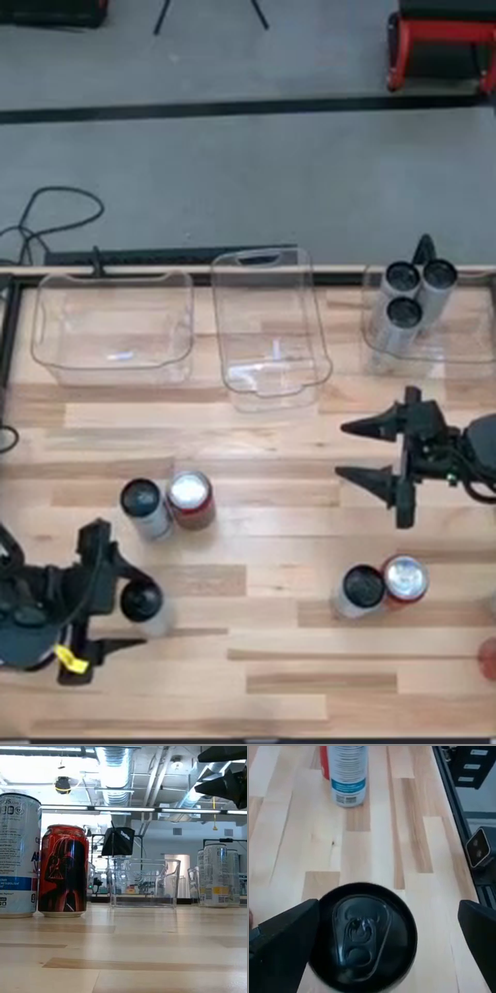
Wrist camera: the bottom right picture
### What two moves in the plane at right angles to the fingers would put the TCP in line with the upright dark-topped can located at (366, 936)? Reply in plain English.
11 mm left and 19 mm down.

